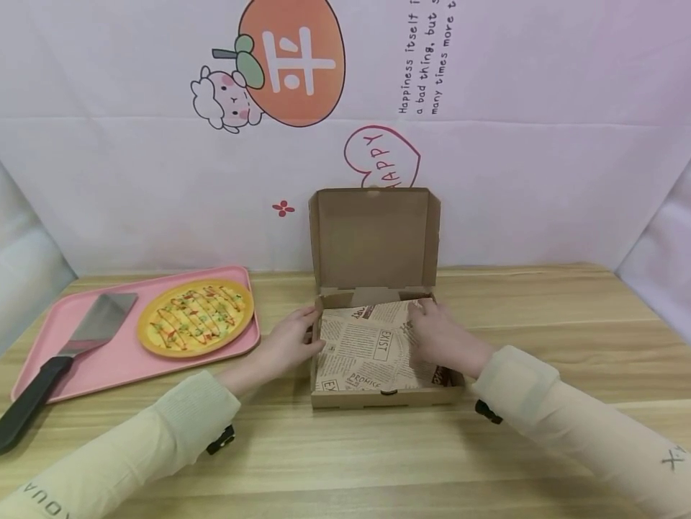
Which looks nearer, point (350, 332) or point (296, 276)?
point (350, 332)

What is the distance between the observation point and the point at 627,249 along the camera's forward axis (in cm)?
60.8

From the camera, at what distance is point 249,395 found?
1.444 ft

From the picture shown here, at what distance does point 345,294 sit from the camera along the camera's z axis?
1.829ft

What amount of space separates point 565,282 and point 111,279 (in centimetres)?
83.4

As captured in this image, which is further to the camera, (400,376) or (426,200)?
(426,200)

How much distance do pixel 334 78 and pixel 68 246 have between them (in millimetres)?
543

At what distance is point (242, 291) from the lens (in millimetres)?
579

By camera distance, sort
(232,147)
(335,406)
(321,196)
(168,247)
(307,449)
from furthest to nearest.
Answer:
(168,247) → (321,196) → (232,147) → (335,406) → (307,449)

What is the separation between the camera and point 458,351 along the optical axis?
354 mm

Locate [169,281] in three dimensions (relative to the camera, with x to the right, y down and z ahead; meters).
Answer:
(-0.307, 0.043, 0.605)

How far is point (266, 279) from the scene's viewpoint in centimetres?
62.4

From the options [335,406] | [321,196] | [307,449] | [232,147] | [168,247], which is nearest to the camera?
[307,449]

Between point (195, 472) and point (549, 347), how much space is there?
48.7 centimetres

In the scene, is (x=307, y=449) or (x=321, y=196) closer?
(x=307, y=449)

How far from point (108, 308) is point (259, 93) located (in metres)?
0.577

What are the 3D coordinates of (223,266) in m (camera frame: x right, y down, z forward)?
(-0.225, 0.014, 0.641)

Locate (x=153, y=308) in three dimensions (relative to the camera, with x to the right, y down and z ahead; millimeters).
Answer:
(-305, 87, 552)

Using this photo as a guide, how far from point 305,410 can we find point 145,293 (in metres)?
0.360

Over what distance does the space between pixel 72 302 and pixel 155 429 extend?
0.422 meters

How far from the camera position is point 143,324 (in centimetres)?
52.8

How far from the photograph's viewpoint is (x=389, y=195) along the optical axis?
0.536m

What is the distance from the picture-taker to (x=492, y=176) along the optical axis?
0.525 metres
